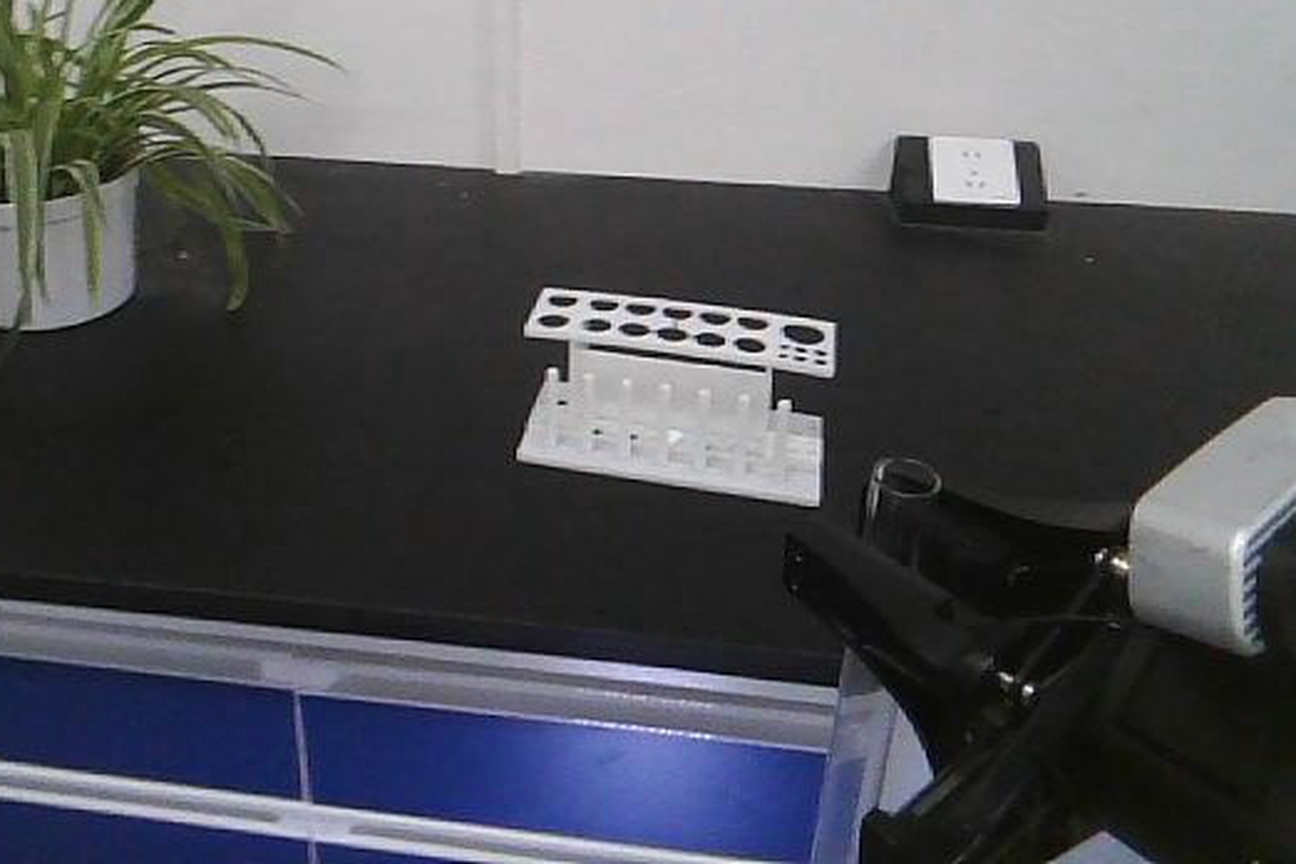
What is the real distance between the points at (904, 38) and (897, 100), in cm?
7.0
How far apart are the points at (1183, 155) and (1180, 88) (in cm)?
7.6
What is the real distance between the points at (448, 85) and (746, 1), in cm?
35.3
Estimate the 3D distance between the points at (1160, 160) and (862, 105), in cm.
32.4
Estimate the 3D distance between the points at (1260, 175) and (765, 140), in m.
0.518
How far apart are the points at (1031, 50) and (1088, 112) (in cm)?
9.4
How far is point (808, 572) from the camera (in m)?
0.340
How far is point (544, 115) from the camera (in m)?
1.409
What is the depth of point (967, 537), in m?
0.338
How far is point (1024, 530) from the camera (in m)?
0.331
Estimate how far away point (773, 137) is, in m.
1.370
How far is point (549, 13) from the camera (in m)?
1.362
